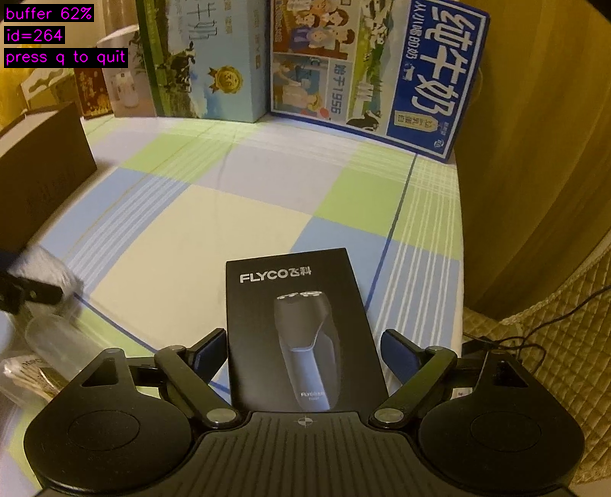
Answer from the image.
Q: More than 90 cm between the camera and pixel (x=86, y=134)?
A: no
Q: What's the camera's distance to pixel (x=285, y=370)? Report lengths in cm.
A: About 11.7 cm from the camera.
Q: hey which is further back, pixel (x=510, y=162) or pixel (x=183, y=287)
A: Pixel (x=510, y=162) is more distant.
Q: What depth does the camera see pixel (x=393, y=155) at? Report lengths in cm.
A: It's roughly 34.1 cm from the lens.
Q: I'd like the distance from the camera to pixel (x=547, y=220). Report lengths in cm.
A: 42.3 cm.
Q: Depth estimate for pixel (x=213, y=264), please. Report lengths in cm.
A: About 22.6 cm from the camera.
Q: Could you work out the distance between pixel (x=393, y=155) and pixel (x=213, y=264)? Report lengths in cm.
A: Close to 26.3 cm.
